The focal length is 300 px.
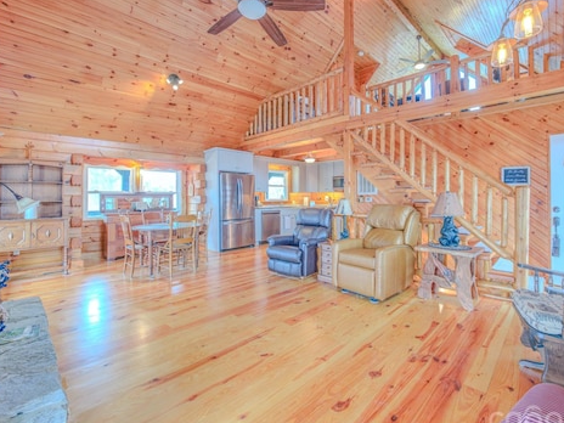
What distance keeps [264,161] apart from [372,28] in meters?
3.97

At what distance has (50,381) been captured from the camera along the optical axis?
5.21 ft

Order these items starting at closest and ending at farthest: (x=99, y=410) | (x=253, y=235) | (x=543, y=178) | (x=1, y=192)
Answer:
(x=99, y=410)
(x=543, y=178)
(x=1, y=192)
(x=253, y=235)

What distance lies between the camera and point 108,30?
4200mm

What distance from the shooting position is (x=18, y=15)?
377 centimetres

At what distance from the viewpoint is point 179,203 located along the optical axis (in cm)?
707

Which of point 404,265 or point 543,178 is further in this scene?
point 543,178

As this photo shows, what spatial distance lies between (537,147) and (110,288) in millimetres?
6315

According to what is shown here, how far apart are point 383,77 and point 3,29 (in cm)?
736

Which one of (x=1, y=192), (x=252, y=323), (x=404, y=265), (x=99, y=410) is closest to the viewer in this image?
(x=99, y=410)

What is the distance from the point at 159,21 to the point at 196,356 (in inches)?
174

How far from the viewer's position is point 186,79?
5197mm

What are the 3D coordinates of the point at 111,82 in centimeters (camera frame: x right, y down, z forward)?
(-259, -203, 483)

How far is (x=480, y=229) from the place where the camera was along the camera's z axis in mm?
3313

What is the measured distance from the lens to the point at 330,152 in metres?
7.34

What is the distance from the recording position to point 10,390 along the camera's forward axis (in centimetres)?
152

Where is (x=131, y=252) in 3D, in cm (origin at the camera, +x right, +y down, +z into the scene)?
(-207, 55, 452)

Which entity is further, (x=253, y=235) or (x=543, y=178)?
(x=253, y=235)

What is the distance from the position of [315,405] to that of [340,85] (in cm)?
495

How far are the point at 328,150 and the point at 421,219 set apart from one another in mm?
3590

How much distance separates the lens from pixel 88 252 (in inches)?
234

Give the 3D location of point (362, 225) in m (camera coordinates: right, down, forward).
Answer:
(1.29, 0.20, 4.54)

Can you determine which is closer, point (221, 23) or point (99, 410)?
point (99, 410)
